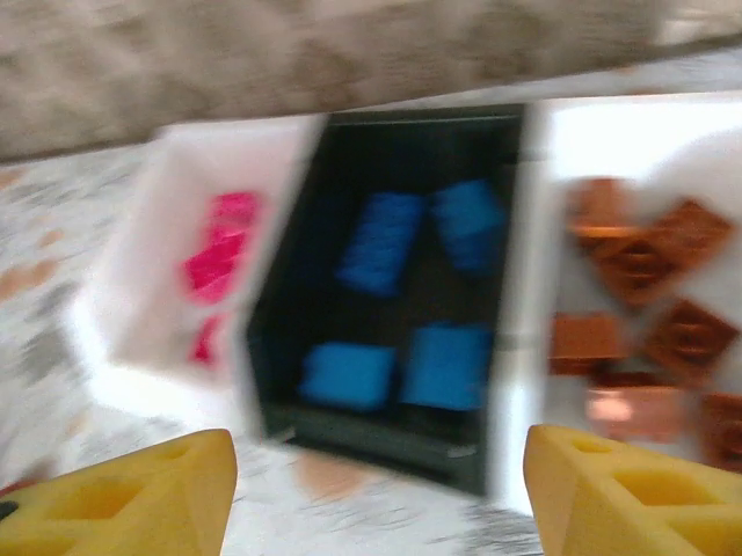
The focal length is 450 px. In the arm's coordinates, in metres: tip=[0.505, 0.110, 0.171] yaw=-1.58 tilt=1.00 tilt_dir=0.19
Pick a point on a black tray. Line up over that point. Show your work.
Black tray: pixel (371, 446)
Where the gripper would land: (465, 497)
Offset right in the image ≈ -0.039 m
Offset up in the image ≈ 0.024 m
Image right, in the arm's axes = (cos(yaw), sin(yaw)) = (cos(-1.58), sin(-1.58)) = (-0.009, -1.000)
Image up, in the arm's axes = (-sin(yaw), cos(yaw)) = (1.000, -0.009)
Move = offset right · image right + offset up · image up = -0.039 · (-0.009, -1.000) + 0.024 · (1.000, -0.009) = (0.024, 0.039) m
New position = tip + move = (0.505, 0.110) + (0.024, 0.039) = (0.529, 0.149) m
Length of the move = √(0.024² + 0.039²) = 0.046 m
Lined up before the move (within 0.02 m)? 0.046 ≥ 0.02, so no
